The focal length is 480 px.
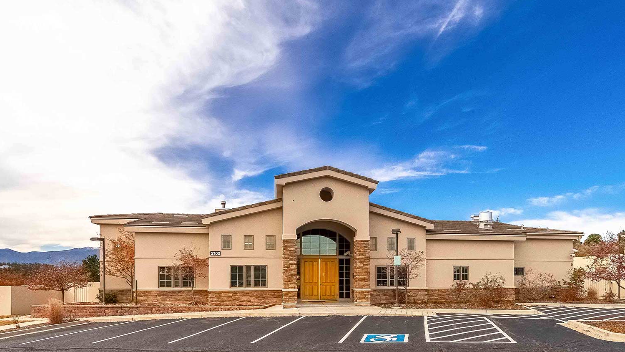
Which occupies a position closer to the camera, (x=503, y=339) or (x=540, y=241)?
(x=503, y=339)

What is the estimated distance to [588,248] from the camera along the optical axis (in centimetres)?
4384

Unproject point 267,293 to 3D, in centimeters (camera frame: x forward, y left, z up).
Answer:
(2391, 225, -587)

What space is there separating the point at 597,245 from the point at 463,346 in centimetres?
2427

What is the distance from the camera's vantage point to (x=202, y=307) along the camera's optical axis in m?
21.6

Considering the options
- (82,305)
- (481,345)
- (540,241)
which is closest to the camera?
(481,345)

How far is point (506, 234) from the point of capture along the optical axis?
85.2ft

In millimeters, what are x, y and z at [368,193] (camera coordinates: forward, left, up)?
(24372, -2884, -885)

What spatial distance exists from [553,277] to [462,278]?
610 centimetres

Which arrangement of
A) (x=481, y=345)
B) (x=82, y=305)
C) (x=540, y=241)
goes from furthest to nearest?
1. (x=540, y=241)
2. (x=82, y=305)
3. (x=481, y=345)

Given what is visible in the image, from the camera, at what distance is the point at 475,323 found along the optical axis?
17.0 m

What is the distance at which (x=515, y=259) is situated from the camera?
27.3m

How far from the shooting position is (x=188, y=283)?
961 inches

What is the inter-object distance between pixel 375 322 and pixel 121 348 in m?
8.81

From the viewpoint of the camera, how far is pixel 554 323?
57.3ft

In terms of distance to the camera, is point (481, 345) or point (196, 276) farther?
point (196, 276)

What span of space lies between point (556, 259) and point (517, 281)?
9.57 feet

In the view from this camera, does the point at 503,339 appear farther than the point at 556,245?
No

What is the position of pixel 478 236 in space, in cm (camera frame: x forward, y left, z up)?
(2580, -904, -327)

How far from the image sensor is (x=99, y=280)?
2796cm

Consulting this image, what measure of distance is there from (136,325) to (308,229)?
9502mm

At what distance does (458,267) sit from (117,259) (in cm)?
1824

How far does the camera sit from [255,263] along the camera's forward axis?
24057mm
